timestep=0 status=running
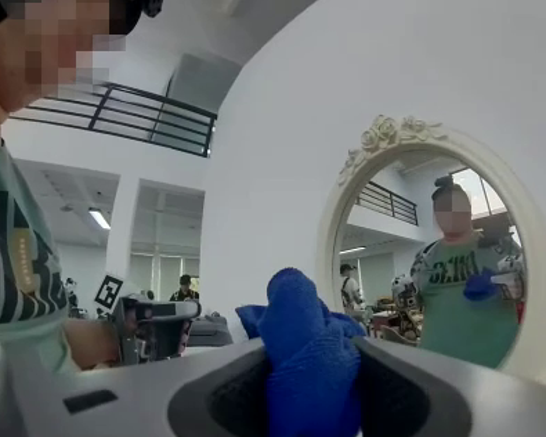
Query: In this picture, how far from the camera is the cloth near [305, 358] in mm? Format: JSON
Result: {"result_mm": 74}
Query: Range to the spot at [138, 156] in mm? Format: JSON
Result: {"result_mm": 2378}
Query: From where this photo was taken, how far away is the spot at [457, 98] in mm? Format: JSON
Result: {"result_mm": 318}
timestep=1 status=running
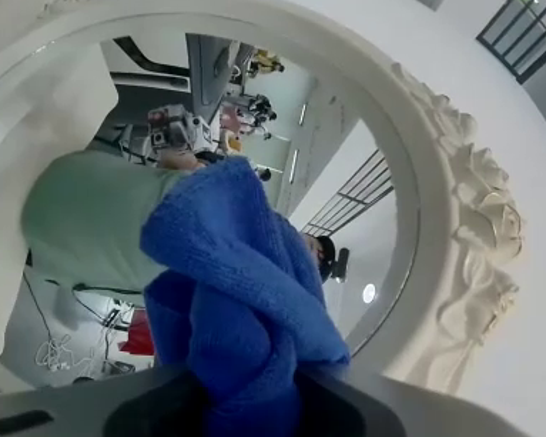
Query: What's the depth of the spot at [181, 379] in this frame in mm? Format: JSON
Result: {"result_mm": 60}
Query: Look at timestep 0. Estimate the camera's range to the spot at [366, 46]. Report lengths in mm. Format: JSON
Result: {"result_mm": 593}
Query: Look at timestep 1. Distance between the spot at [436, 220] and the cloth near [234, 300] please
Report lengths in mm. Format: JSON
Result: {"result_mm": 150}
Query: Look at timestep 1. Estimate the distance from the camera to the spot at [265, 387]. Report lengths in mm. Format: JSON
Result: {"result_mm": 62}
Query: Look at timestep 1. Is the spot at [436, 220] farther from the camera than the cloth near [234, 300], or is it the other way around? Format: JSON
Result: {"result": "spot at [436, 220]"}
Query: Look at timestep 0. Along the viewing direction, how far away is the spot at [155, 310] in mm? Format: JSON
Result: {"result_mm": 313}
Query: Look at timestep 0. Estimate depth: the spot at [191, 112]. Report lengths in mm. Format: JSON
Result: {"result_mm": 3240}
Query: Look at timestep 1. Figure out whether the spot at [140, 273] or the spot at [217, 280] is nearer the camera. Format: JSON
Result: {"result": "spot at [217, 280]"}
